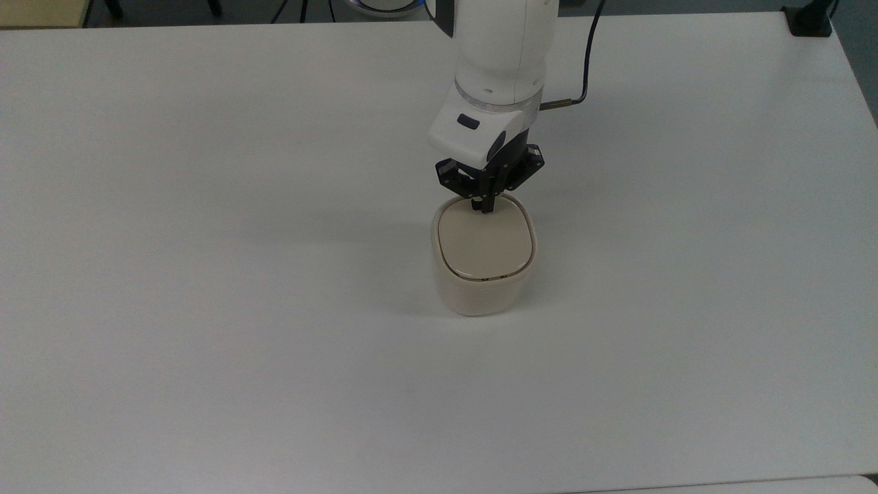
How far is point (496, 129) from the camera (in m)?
0.57
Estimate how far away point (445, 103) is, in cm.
58.4
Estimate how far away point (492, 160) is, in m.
0.65
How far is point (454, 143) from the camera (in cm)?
57.1
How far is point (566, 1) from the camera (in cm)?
59.5
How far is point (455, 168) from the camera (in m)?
0.69
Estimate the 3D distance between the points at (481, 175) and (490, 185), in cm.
5.5
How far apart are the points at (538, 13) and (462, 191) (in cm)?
26.9
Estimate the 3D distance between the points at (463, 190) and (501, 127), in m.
0.16
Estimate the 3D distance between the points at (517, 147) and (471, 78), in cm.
11.0
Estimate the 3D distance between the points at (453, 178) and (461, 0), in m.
0.23
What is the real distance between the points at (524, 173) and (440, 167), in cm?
10.1
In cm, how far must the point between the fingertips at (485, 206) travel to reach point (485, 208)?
1.5
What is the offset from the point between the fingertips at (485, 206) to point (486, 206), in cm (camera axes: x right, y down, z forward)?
0.0, 0.1, -2.0
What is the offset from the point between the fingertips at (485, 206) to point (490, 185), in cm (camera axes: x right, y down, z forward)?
0.4, -2.2, -4.0
